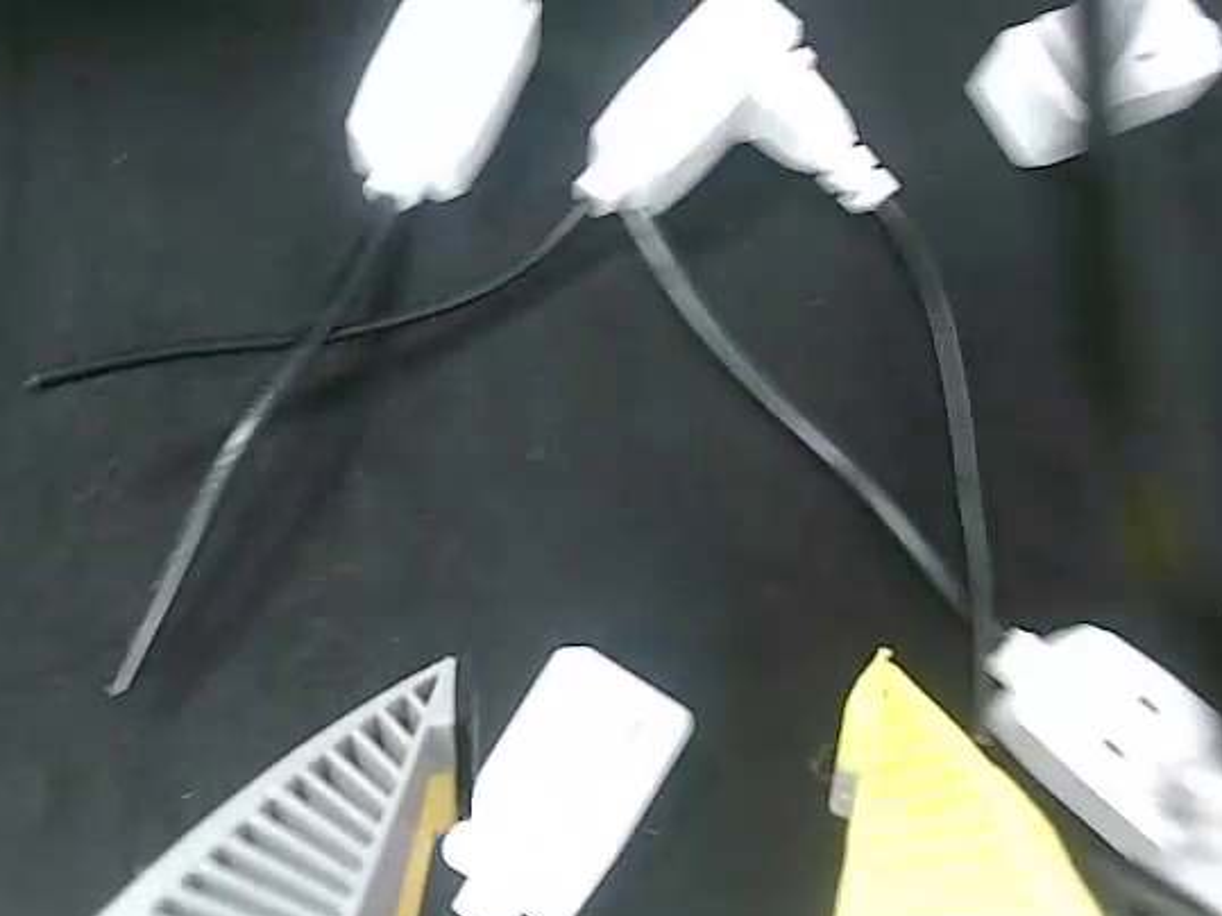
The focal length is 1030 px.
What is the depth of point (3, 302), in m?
0.243
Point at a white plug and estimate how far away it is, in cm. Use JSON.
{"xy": [567, 783], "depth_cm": 20.2}
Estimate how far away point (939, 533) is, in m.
0.235
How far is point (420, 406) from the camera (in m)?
0.239
